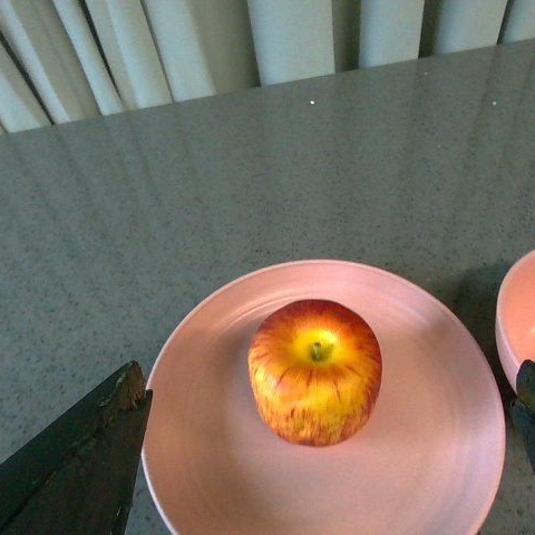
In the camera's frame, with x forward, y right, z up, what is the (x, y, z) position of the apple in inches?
(8.1, 0.6, -1.7)
